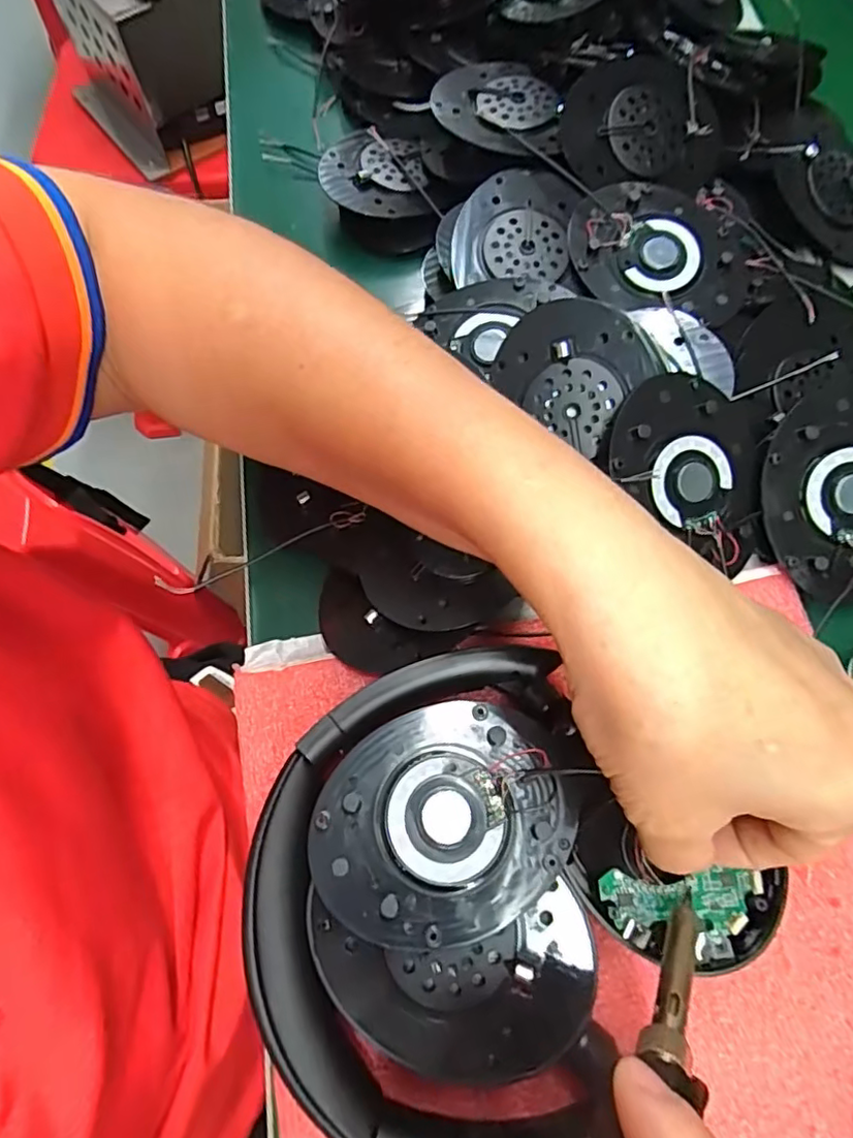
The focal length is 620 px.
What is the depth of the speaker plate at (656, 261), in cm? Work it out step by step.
Opposite edges: (569, 255), (744, 255)
Real size ≈ 8.3 cm
Apparent size = 744 - 569 = 175 px
Depth = focal length · real size / apparent size = 620 · 8.3 / 175 = 29.4 cm
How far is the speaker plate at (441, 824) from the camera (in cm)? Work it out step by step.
Opposite edges: (310, 824), (577, 824)
Real size ≈ 8.8 cm
Apparent size = 577 - 310 = 267 px
Depth = focal length · real size / apparent size = 620 · 8.8 / 267 = 20.4 cm
